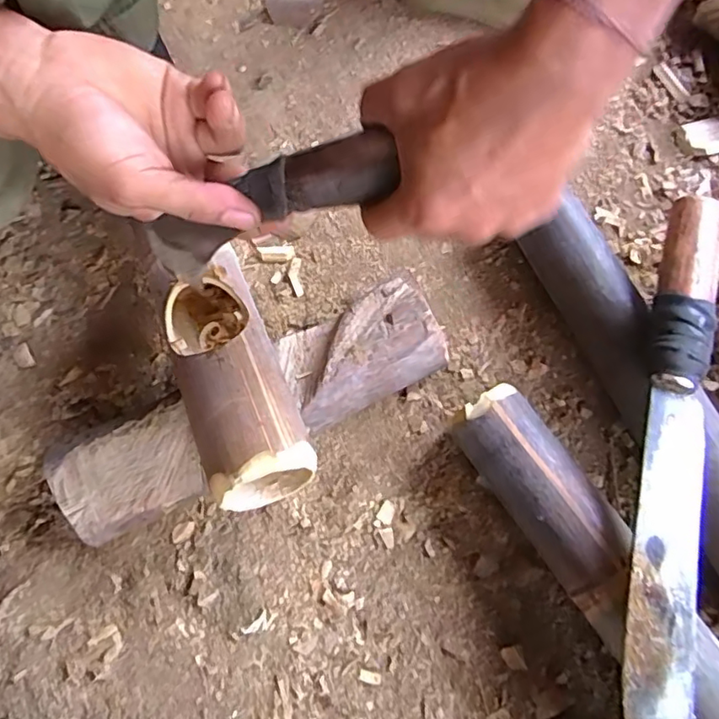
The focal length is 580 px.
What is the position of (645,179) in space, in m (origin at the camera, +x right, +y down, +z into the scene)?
(0.248, -0.157, 0.490)

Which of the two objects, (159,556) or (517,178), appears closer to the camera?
(517,178)

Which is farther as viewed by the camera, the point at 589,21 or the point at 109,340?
the point at 109,340

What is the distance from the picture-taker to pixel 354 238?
482 millimetres

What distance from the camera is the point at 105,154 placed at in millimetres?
261

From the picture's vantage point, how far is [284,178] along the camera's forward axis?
28.4 cm

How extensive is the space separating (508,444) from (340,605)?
15.5 cm

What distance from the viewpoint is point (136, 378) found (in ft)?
1.493

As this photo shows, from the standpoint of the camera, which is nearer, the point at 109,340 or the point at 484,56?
the point at 484,56

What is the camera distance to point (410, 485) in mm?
422

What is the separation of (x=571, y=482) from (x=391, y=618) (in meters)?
0.150

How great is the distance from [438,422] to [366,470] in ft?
0.210

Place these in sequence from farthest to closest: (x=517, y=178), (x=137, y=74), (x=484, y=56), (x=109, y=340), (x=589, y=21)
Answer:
(x=109, y=340) → (x=137, y=74) → (x=517, y=178) → (x=484, y=56) → (x=589, y=21)

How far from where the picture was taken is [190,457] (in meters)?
0.395

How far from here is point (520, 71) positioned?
21.1cm

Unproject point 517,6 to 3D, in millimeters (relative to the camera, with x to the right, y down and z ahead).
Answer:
(150, -334, 524)

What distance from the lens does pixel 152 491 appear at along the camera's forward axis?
38.9 cm

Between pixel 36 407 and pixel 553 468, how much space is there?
14.89 inches

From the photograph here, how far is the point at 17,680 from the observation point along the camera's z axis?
1.225ft

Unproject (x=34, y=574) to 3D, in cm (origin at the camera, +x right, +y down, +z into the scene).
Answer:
(-21.8, 14.3, 40.6)

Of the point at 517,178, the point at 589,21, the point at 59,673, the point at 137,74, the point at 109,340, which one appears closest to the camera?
the point at 589,21

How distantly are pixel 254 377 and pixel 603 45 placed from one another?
24.1 cm

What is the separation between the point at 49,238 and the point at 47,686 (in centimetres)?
33.5
